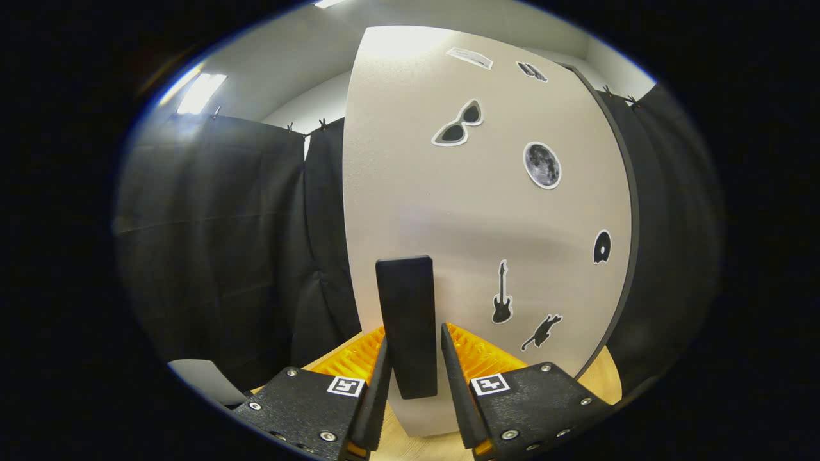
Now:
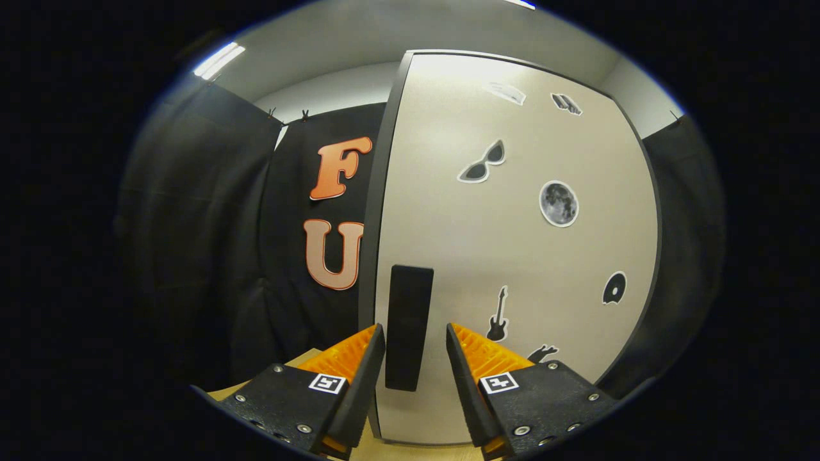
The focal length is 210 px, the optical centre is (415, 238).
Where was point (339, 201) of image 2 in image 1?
hidden
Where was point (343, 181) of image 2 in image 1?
hidden
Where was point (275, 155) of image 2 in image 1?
[306, 164]
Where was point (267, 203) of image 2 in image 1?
[310, 207]
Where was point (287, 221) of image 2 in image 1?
[331, 220]
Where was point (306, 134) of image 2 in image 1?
[329, 140]
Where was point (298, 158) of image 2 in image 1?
[329, 163]
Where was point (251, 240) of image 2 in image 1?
[301, 241]
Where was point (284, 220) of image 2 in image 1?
[328, 219]
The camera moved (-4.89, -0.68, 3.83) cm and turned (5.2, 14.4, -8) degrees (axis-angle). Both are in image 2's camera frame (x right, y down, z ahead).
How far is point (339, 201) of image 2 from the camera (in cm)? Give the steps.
Match in image 1: hidden, so can't triangulate
Depth ≈ 71.7 cm
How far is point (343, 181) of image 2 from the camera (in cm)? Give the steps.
Match in image 1: hidden, so can't triangulate
Depth ≈ 72.2 cm
